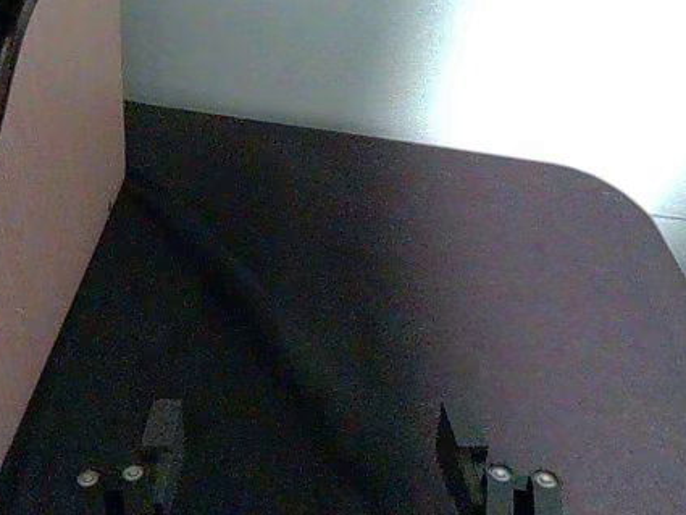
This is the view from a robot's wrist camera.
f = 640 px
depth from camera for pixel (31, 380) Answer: 0.228 m
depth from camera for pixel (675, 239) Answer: 0.507 m
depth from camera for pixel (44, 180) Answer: 0.204 m
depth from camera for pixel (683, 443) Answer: 0.279 m
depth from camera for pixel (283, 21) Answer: 0.356 m
